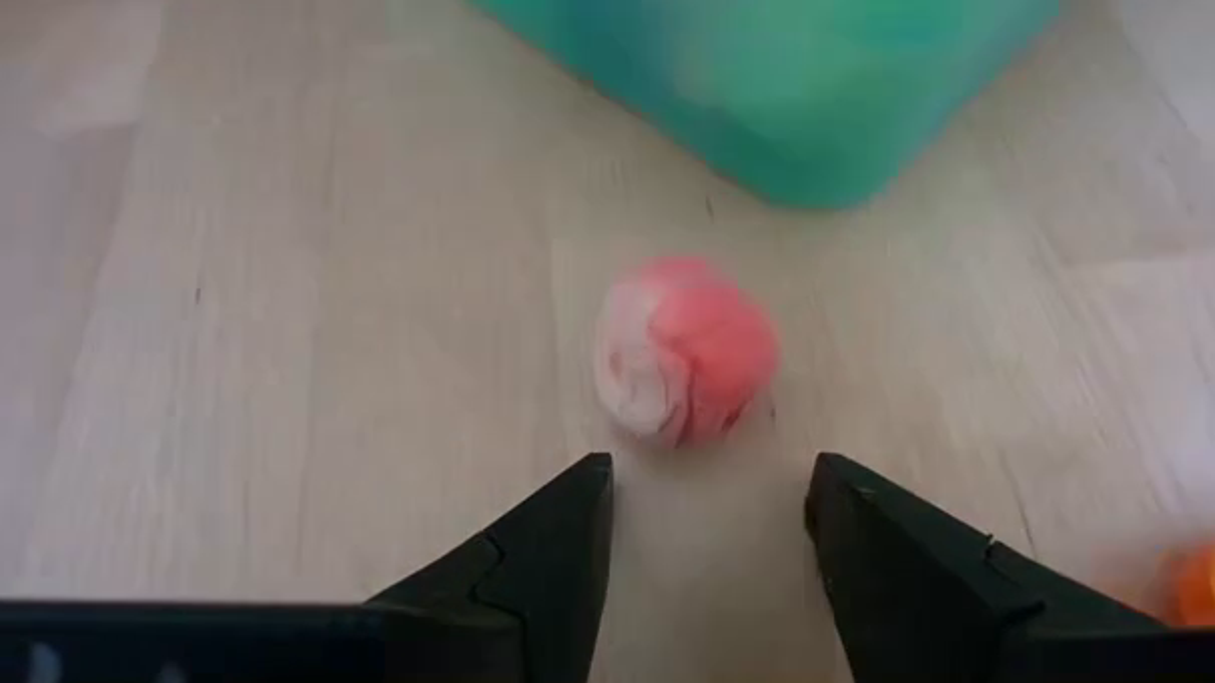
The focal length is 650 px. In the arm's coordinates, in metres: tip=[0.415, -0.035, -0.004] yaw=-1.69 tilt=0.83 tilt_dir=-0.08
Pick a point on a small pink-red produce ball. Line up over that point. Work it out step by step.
Small pink-red produce ball: pixel (684, 351)
Where the gripper would land: (707, 483)
Error right in the picture ≈ -0.004 m
Error up in the picture ≈ 0.014 m
Picture right, in the arm's axes = (cos(yaw), sin(yaw)) = (cos(-1.69), sin(-1.69)) = (-0.119, -0.993)
Picture up, in the arm's axes = (-sin(yaw), cos(yaw)) = (0.993, -0.119)
Move = error right × picture right + error up × picture up = -0.004 × (-0.119, -0.993) + 0.014 × (0.993, -0.119) = (0.014, 0.002) m
Target = tip + move = (0.415, -0.035) + (0.014, 0.002) = (0.429, -0.033) m
Distance to move = √(0.014² + 0.002²) = 0.014 m
Already lined up (within 0.02 m)? 0.014 < 0.02, so yes
